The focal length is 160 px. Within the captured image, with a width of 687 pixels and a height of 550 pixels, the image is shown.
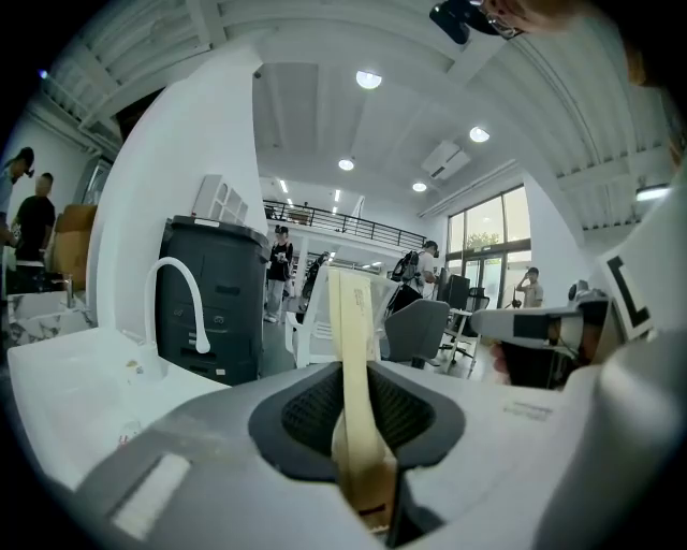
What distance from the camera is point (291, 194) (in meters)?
5.437

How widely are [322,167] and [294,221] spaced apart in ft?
6.796

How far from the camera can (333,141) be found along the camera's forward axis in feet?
12.977

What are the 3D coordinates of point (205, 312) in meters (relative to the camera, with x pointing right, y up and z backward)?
(-0.635, -0.157, -0.601)

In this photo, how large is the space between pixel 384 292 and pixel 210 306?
846 mm

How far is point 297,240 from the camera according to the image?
508.2cm

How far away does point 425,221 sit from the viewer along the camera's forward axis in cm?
541.8

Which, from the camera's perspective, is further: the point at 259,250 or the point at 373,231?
the point at 373,231

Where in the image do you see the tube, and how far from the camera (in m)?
(351, 356), 0.100 m

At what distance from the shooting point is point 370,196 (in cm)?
524.4

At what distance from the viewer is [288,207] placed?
17.048 feet

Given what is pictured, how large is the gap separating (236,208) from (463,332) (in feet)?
11.381

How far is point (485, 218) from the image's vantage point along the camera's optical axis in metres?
3.503

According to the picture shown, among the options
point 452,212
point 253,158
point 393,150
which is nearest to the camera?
point 253,158

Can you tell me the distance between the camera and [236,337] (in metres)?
0.679

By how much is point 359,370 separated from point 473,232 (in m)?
5.506

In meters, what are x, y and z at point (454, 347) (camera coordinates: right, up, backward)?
(1.234, -0.783, -1.537)

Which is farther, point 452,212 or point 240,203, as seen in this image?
point 452,212
